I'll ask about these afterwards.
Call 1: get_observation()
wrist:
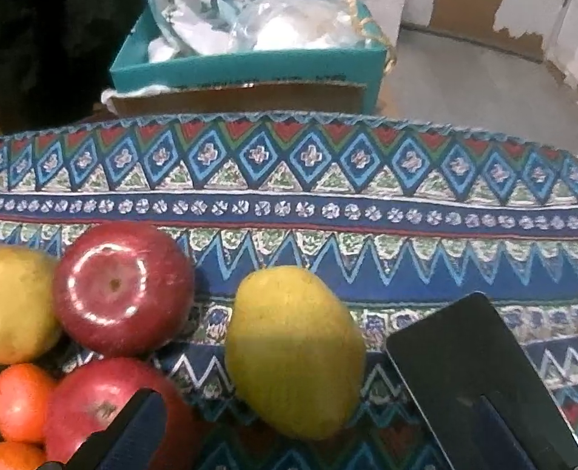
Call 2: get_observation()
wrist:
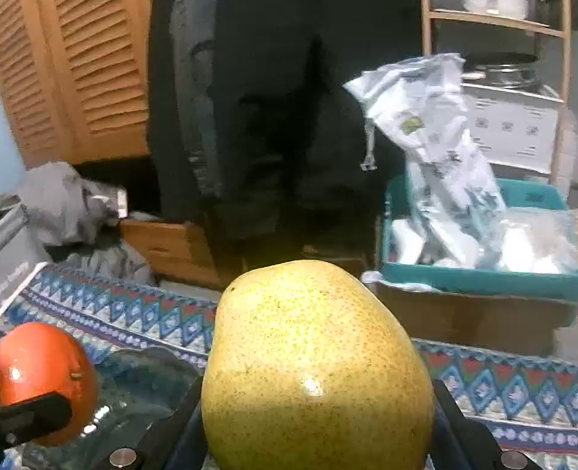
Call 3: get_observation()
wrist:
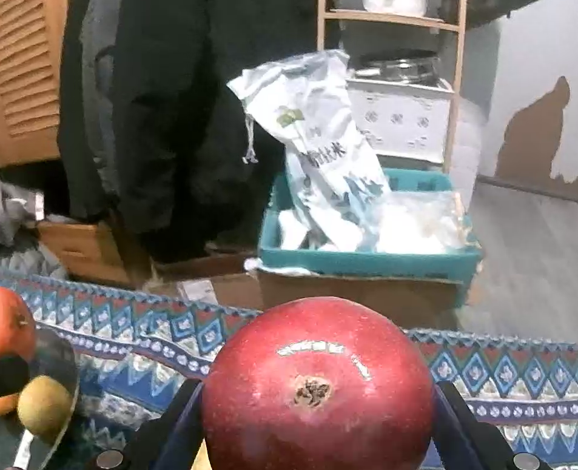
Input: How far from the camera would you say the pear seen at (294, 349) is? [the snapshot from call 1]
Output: 141 mm
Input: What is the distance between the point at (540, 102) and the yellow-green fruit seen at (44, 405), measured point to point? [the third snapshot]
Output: 1818 mm
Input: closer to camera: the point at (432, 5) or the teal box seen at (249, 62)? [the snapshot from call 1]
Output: the teal box seen at (249, 62)
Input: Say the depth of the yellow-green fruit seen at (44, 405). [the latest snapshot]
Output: 282 mm
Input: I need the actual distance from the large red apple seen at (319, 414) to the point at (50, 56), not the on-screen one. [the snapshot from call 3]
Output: 924 mm
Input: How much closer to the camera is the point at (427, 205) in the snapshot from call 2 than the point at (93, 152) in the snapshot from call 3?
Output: 107 mm
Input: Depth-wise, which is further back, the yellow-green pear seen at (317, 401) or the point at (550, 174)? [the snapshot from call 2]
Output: the point at (550, 174)
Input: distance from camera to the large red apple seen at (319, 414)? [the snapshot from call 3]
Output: 81 mm
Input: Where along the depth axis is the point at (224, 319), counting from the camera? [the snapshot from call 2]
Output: 96 mm
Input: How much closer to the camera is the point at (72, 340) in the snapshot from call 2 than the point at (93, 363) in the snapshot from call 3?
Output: 212 mm
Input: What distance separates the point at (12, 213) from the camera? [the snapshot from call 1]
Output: 246 mm
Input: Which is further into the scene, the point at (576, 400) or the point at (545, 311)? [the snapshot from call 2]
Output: the point at (545, 311)
